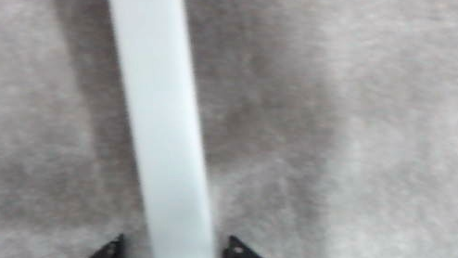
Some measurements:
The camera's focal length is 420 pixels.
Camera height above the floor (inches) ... 5.2
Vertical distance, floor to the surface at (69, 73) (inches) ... 0.0
